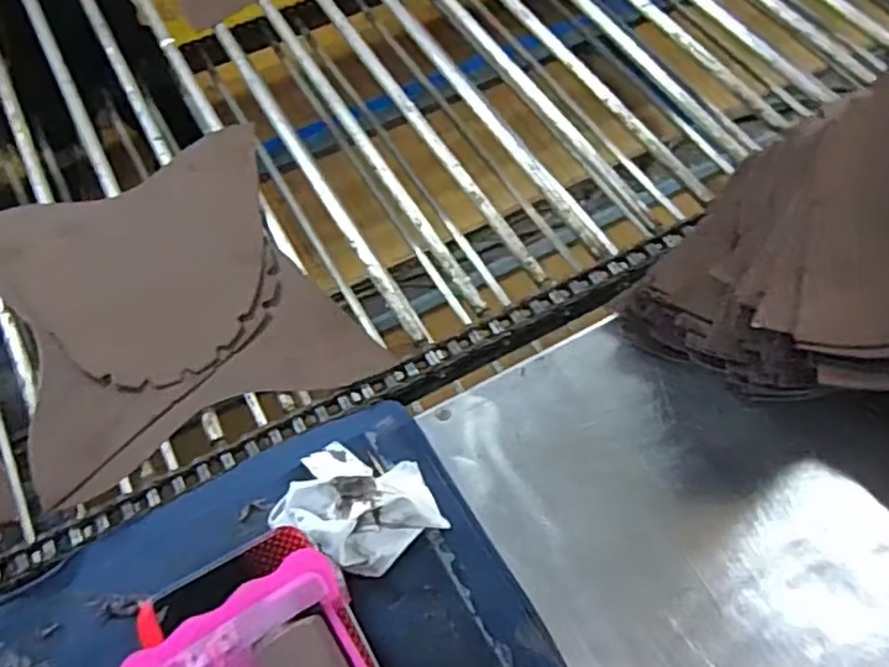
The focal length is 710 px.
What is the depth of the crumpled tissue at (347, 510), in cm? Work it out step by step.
Endpoints: (314, 452), (447, 530)
Real size ≈ 9.8 cm
Size in pixels = √((447 − 314)² + (530 − 452)²) = 154 px
Distance = focal length × real size ÷ size in pixels = 710 × 9.8 ÷ 154 = 45.2 cm
